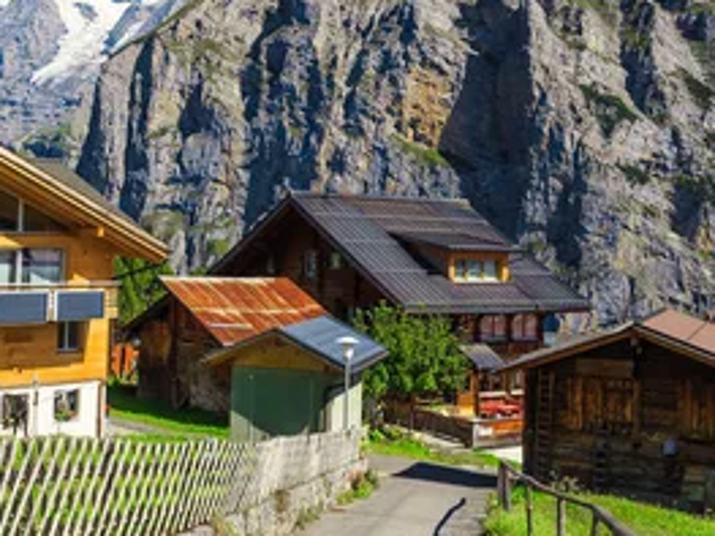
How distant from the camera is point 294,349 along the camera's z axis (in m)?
31.6

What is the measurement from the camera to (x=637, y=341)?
32.2 m

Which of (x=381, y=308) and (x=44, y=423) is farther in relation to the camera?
(x=381, y=308)

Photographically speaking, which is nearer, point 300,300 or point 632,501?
point 632,501

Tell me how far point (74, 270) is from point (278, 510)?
19.5m

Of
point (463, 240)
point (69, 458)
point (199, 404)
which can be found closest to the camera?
point (69, 458)

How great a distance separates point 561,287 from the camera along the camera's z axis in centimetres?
6075

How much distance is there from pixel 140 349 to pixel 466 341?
54.3 ft

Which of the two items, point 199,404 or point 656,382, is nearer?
point 656,382

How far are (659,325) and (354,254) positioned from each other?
2144 cm

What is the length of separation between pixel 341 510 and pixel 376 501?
2.26 meters

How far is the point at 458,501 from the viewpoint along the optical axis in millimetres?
26885

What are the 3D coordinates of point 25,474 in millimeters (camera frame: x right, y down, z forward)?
(-3075, 1916, 9169)

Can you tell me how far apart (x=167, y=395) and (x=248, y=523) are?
105ft

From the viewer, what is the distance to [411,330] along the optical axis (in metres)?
44.9

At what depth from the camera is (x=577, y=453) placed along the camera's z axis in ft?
111

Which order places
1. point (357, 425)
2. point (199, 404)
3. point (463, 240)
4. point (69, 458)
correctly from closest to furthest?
point (69, 458), point (357, 425), point (199, 404), point (463, 240)

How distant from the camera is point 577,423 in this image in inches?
1329

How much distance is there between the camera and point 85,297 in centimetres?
3399

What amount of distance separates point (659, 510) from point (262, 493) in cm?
1547

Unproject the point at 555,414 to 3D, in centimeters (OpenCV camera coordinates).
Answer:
(639, 475, 3423)

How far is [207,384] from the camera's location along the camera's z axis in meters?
44.2

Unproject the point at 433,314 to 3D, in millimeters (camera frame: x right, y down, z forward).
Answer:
(3577, 2182, 49491)
